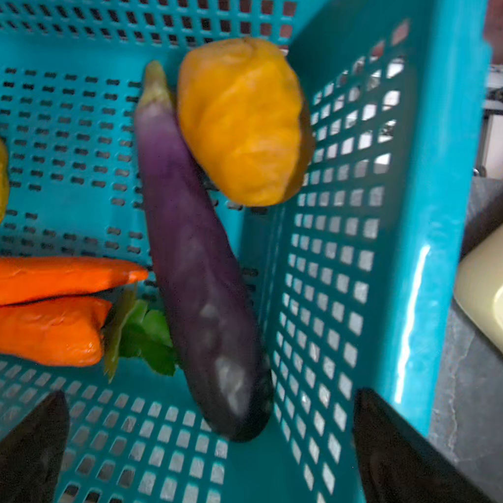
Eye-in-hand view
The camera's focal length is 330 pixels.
how long is the dark long vegetable @ [214, 330]
Report lengths in inches. A rough figure will do. -> 7
depth of the dark long vegetable @ [214, 330]
Report lengths in inches. A rough figure will do. -> 6
How distant is the orange-yellow lumpy veg @ [240, 97] from the dark long vegetable @ [214, 330], in inches? A rough figure will do. -> 4
Am I right that the dark long vegetable @ [214, 330] is wider than 2.4 inches? Yes or no? -> No.
